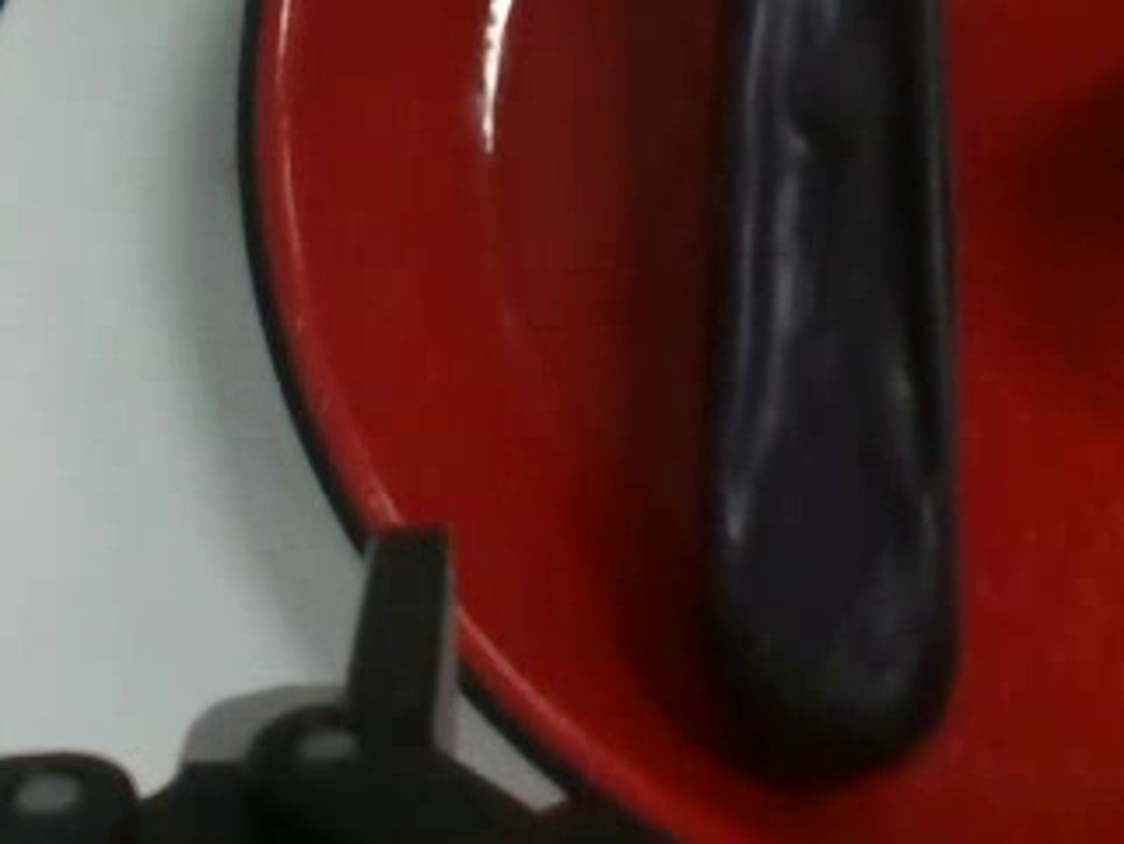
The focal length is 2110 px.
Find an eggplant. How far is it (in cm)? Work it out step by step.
Position in the image: (835, 222)
Opposite edges: (726, 77), (943, 75)
Apparent size = √((943 − 726)² + (77 − 75)²) = 217 px
Actual size ≈ 3.0 cm
Distance from the camera = focal length × actual size ÷ apparent size = 2110 × 3.0 ÷ 217 = 29.2 cm
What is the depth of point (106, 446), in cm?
33.1
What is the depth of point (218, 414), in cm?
33.0
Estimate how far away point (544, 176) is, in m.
0.327
